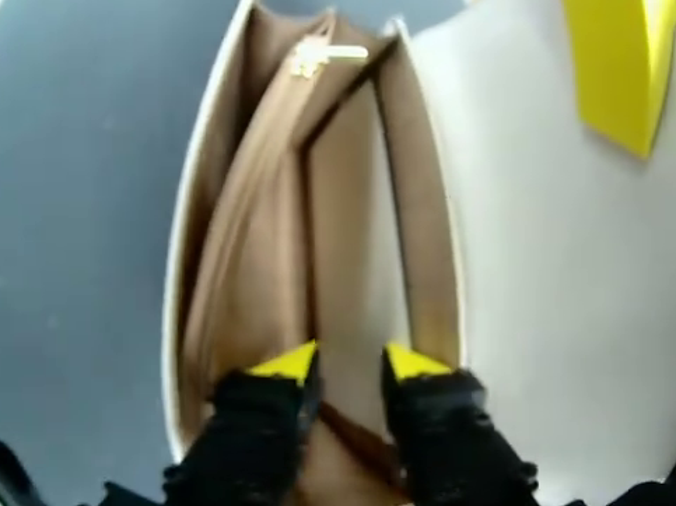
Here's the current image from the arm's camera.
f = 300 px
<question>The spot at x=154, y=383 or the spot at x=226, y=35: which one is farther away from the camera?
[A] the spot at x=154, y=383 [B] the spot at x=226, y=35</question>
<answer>B</answer>
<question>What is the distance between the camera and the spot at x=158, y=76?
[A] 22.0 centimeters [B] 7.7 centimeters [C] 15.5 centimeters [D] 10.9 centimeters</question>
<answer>C</answer>
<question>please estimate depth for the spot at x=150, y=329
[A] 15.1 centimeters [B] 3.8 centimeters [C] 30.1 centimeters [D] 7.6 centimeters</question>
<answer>A</answer>
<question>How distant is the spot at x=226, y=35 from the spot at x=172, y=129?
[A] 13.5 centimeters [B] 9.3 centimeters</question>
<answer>B</answer>
